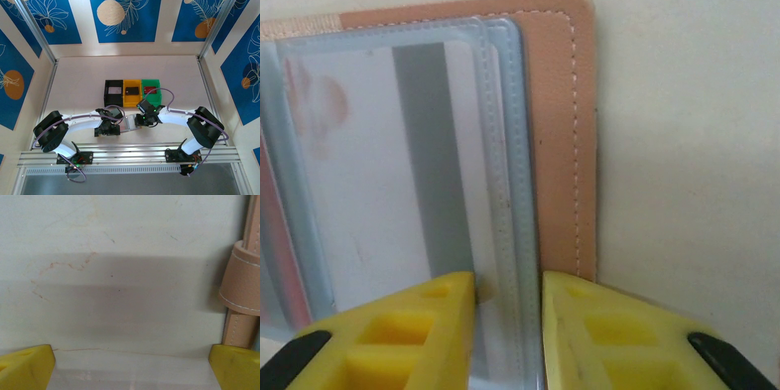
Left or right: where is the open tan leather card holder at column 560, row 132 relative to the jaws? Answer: right
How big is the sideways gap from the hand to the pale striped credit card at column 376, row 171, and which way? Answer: left 0.03 metres
